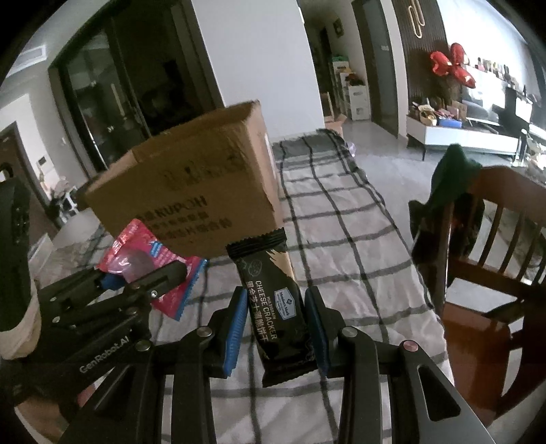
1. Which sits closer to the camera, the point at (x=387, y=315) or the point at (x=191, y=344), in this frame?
It's the point at (x=191, y=344).
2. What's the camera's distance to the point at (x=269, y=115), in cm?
Somewhere near 117.4 cm.
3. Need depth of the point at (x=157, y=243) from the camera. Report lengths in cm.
About 14.6 cm.
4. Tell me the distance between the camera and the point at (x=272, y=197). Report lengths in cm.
Looks like 22.0 cm.
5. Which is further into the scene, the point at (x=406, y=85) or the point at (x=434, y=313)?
The point at (x=406, y=85) is deeper.
